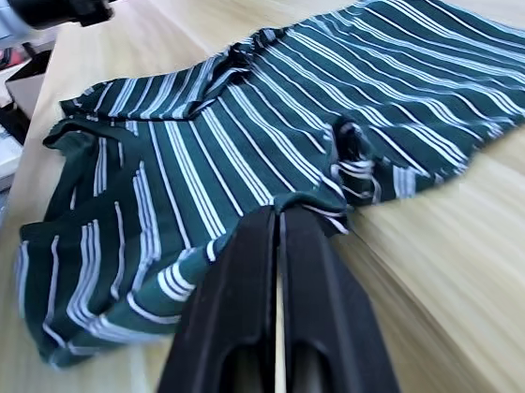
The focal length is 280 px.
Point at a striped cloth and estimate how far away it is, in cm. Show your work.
Position in the image: (366, 103)
Opposite edges: (17, 272), (479, 17)
Apparent size = √((479 - 17)² + (272 - 17)²) = 528 px
Physical size ≈ 40.7 cm
Distance = focal length × physical size / apparent size = 280 × 40.7 / 528 = 21.6 cm
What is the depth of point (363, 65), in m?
0.26
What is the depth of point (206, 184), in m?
0.19
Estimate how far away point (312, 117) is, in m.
0.22
